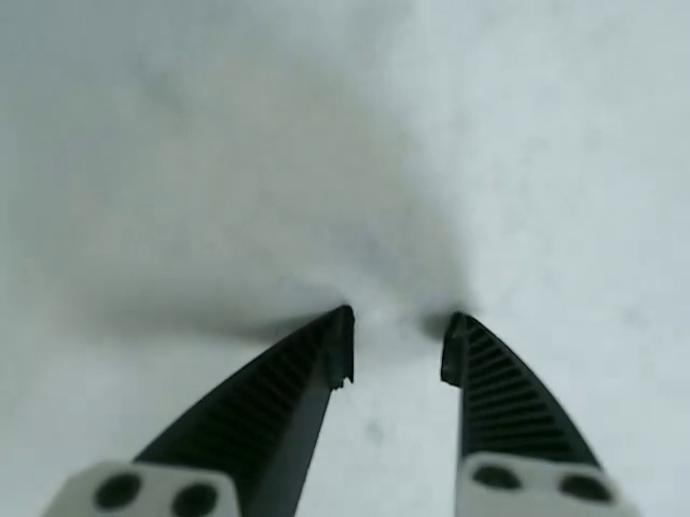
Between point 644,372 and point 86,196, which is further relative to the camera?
point 644,372

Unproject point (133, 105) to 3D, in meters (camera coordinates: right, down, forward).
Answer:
(-0.056, -0.039, 0.123)

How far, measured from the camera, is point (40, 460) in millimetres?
167

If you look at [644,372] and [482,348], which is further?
[644,372]

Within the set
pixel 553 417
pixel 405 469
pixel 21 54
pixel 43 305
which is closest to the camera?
pixel 553 417

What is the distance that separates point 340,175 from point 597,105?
70 mm

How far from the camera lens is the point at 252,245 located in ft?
0.456

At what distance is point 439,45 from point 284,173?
0.167 ft

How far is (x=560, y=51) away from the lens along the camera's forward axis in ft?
0.400

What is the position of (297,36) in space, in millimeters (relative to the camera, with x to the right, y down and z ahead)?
(-14, -54, 118)

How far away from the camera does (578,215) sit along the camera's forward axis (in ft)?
0.458

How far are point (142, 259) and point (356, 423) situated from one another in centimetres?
8.8

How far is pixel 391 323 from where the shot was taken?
152 mm

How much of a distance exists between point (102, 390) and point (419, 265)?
0.357 feet

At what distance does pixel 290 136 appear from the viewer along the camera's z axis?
0.128 m

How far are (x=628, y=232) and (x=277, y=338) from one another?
109 mm

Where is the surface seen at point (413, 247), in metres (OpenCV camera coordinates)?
(0.016, -0.003, 0.141)

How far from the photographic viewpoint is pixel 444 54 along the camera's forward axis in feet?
0.397

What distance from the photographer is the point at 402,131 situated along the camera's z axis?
128 mm

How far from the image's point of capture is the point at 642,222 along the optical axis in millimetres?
141

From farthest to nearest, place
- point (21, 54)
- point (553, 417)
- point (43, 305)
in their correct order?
1. point (43, 305)
2. point (21, 54)
3. point (553, 417)

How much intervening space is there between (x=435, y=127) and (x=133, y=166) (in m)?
0.080
